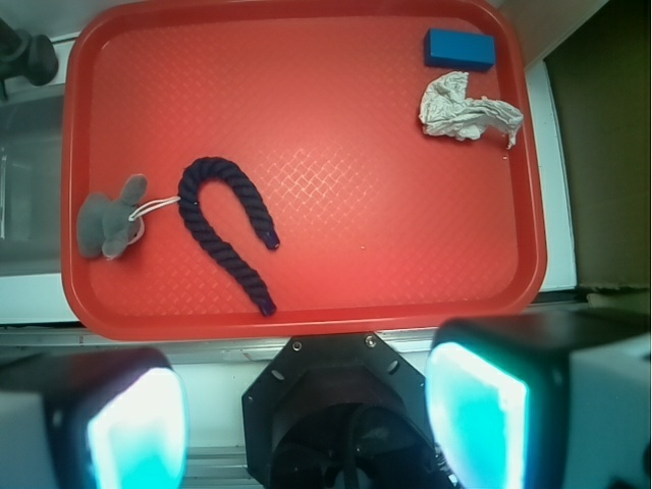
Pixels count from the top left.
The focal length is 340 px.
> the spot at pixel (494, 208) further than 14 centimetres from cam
Yes
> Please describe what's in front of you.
I'm looking down at a tray with a few small things on it. A soft toy attached to a bent length of twisted rope is on the left, and a rectangular block and a crumpled piece of paper are at the upper right. Parts of my gripper, with two brightly glowing pads, are at the bottom of the view.
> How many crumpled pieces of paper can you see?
Just one
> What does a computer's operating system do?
It manages the computer's hardware and lets other programs run on it.
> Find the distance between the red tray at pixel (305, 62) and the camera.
30.2 centimetres
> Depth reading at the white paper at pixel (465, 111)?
27.6 centimetres
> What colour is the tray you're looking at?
Red
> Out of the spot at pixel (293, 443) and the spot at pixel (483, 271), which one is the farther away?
The spot at pixel (483, 271)
